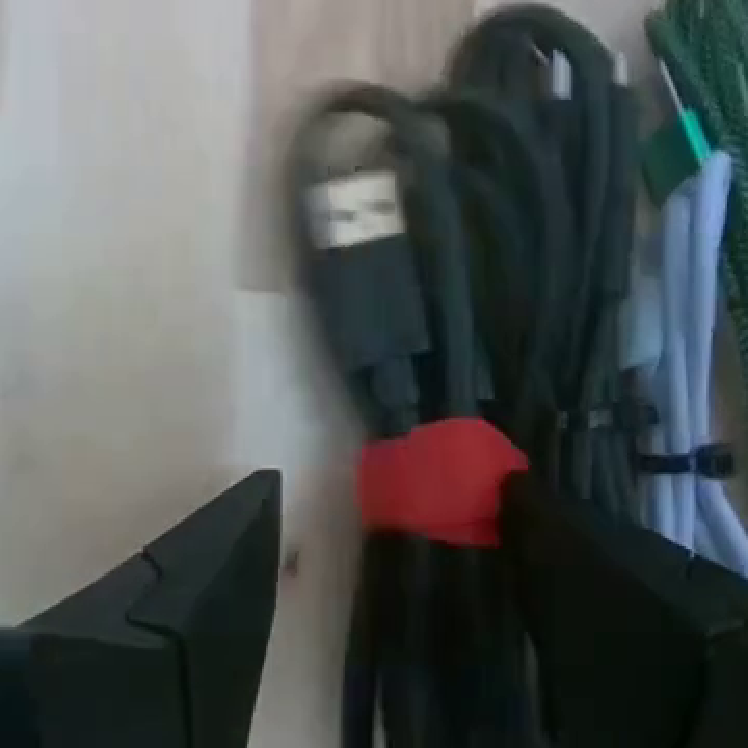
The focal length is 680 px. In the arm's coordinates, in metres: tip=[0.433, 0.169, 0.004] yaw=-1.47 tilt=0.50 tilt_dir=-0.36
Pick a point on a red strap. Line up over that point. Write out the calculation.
Red strap: pixel (433, 474)
Spot straight below the gripper: (394, 492)
Error right in the picture ~ 0.002 m
Error up in the picture ~ 0.003 m
Picture right, in the arm's axes = (cos(yaw), sin(yaw)) = (cos(-1.47), sin(-1.47)) = (0.101, -0.995)
Picture up, in the arm's axes = (-sin(yaw), cos(yaw)) = (0.995, 0.101)
Move = error right * picture right + error up * picture up = 0.002 * (0.101, -0.995) + 0.003 * (0.995, 0.101) = (0.003, -0.002) m
Target = tip + move = (0.433, 0.169) + (0.003, -0.002) = (0.436, 0.167) m
Length of the move = sqrt(0.003**2 + (-0.002)**2) = 0.004 m
Lined up before moving (within 0.02 m)? 0.004 < 0.02, so yes
